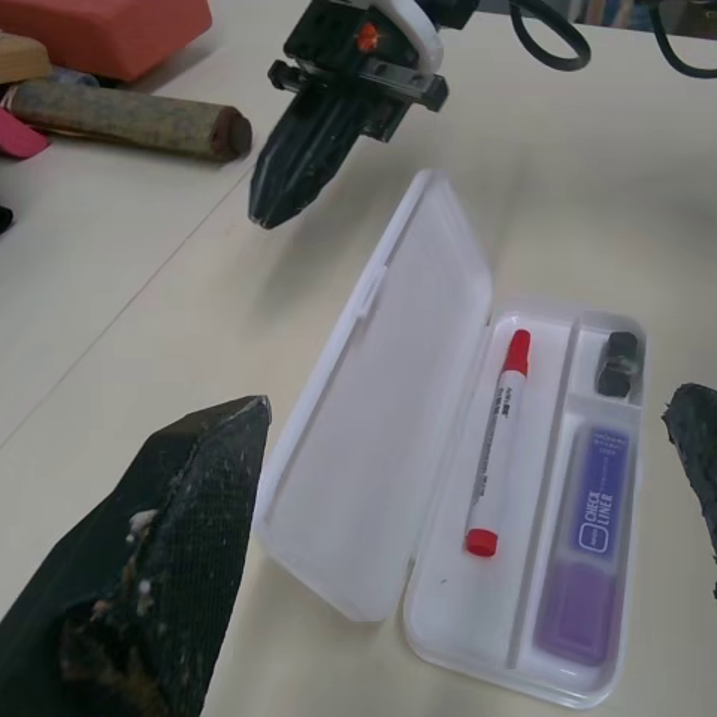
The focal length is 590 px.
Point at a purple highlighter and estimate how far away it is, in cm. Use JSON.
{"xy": [575, 616], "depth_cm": 23.8}
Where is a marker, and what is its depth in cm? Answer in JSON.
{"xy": [489, 501], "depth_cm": 27.3}
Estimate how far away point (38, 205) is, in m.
0.43
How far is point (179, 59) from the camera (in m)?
0.55
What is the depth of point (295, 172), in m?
0.28
